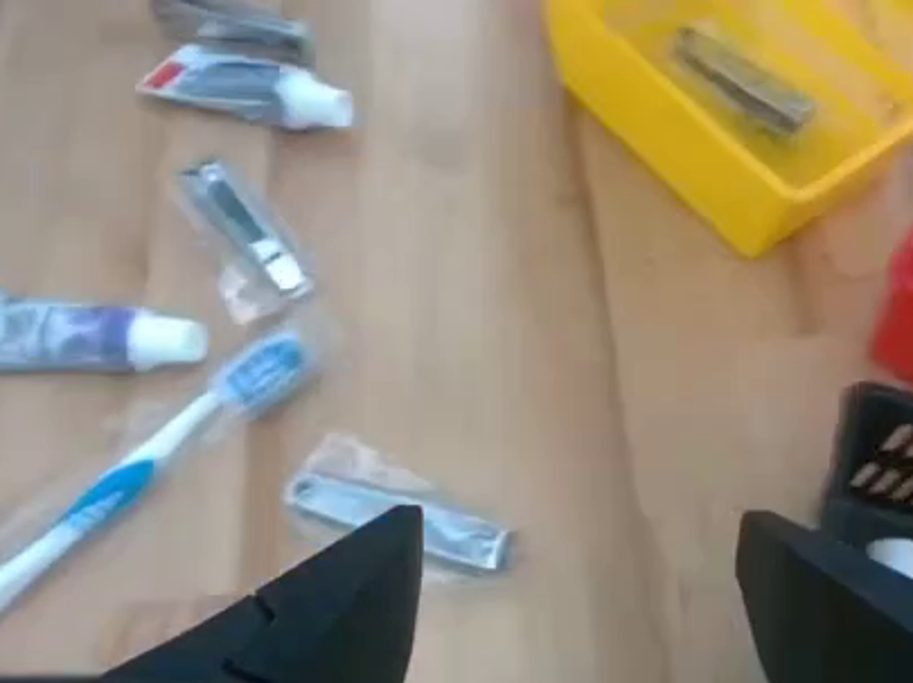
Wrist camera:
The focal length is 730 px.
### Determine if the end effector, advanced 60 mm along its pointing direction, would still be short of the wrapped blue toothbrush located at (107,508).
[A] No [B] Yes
B

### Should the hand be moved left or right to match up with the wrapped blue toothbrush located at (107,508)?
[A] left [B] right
A

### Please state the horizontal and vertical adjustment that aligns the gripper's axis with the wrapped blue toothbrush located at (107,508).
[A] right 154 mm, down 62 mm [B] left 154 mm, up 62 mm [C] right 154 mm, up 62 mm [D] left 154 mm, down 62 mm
D

